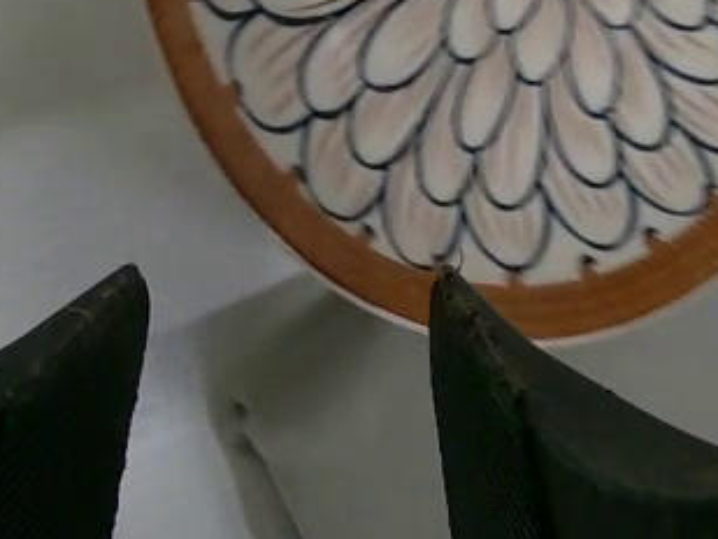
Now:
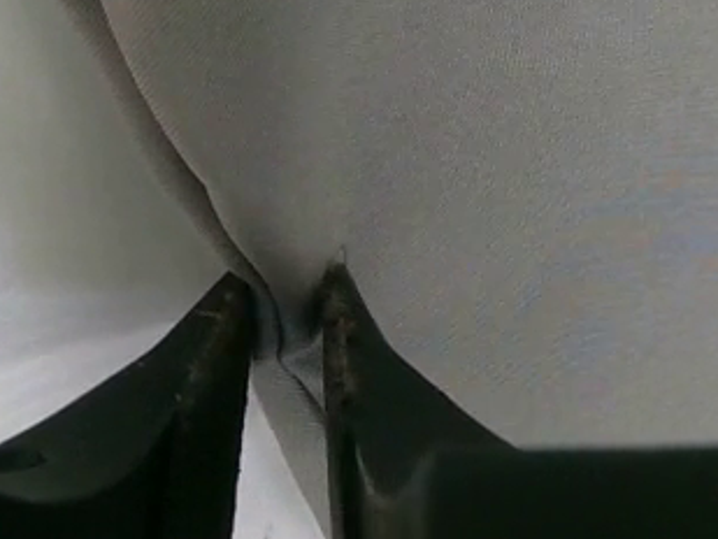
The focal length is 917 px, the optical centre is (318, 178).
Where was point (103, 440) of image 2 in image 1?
on the gripper
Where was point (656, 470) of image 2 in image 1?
on the gripper
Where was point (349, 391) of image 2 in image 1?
on the gripper
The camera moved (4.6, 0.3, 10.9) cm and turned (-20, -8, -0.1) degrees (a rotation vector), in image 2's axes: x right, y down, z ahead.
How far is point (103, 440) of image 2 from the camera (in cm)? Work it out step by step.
Match in image 1: it moves with the camera, so can't triangulate
Depth ≈ 8.1 cm
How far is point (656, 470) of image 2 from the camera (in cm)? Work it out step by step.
Match in image 1: it moves with the camera, so can't triangulate
Depth ≈ 3.3 cm
